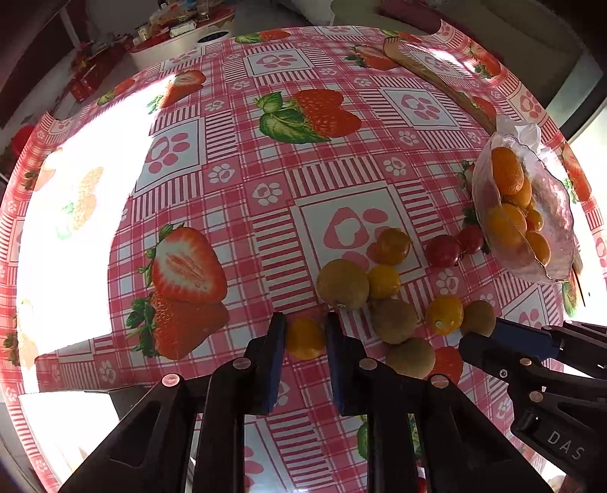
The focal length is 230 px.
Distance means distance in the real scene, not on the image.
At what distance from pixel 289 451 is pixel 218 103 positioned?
0.287 metres

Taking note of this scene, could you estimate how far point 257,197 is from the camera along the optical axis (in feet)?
0.490

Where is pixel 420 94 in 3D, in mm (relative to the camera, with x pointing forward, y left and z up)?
(194, -131, 187)

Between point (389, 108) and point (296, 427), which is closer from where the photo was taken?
point (296, 427)

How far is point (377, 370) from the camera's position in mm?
74

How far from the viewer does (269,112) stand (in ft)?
0.572

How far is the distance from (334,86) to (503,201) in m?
0.189

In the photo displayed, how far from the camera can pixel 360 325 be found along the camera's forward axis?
12.8 cm

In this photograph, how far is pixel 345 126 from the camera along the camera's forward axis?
0.558 ft

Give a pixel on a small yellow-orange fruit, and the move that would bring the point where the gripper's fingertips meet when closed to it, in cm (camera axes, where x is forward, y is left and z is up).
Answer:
[304, 338], offset (-1.7, 0.0, -0.6)

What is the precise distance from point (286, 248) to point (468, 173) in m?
0.174

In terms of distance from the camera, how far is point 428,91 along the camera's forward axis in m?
0.197

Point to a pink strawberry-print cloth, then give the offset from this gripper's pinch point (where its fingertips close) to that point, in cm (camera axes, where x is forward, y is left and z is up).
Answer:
(265, 197), offset (1.9, 2.6, 7.5)

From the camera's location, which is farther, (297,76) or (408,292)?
(297,76)

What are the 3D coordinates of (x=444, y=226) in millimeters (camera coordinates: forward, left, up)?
(147, -100, 23)

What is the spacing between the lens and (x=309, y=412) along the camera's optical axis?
0.113 meters

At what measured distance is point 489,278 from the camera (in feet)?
0.446

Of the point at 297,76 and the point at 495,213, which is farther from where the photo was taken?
the point at 297,76

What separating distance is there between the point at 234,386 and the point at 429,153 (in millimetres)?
210
